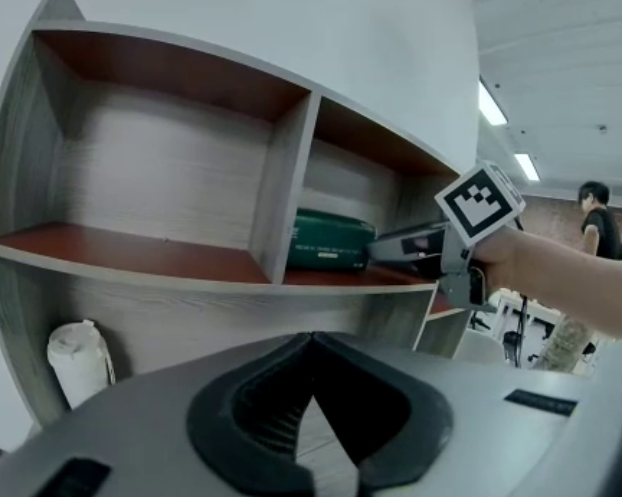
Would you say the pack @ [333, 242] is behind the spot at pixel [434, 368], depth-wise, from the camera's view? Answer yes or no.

yes

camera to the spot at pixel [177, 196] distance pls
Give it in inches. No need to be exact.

10 in

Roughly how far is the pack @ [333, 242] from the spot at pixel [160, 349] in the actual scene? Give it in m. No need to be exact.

0.33 m

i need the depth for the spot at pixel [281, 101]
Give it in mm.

221 mm

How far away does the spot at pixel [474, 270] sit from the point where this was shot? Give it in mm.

218 mm

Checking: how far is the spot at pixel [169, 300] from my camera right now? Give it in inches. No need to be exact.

11 in

